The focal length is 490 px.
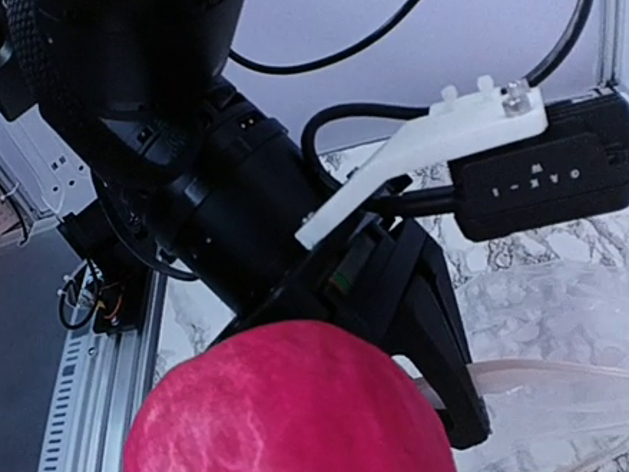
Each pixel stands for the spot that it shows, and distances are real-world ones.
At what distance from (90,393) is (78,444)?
6.3 centimetres

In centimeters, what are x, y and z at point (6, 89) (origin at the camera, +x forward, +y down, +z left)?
(15.0, -5.5, 11.1)

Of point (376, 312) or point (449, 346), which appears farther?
point (449, 346)

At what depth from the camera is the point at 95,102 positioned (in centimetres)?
11.9

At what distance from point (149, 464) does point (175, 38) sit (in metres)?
0.087

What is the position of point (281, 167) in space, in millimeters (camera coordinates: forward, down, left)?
(152, -21, 10)

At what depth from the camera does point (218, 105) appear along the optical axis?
152mm

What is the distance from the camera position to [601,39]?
0.669 metres

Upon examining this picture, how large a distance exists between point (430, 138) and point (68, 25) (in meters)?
0.088

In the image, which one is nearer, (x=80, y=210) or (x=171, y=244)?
(x=171, y=244)

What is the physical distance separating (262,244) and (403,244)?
0.045m

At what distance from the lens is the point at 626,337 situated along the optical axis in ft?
1.278

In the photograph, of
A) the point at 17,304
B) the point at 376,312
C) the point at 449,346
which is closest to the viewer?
the point at 376,312

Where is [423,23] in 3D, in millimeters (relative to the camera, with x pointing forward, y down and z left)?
(653, -302, -158)

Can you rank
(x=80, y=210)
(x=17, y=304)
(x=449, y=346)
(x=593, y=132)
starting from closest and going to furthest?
(x=593, y=132), (x=449, y=346), (x=80, y=210), (x=17, y=304)

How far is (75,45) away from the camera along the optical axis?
0.097 meters

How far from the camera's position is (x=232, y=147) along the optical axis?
148mm

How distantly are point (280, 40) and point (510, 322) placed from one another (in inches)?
18.47

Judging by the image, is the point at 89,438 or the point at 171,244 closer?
the point at 171,244

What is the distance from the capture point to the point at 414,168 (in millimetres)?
121

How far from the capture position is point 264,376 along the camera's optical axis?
0.251 feet

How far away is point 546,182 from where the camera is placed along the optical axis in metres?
0.109

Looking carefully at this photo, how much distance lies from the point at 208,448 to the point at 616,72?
853 millimetres
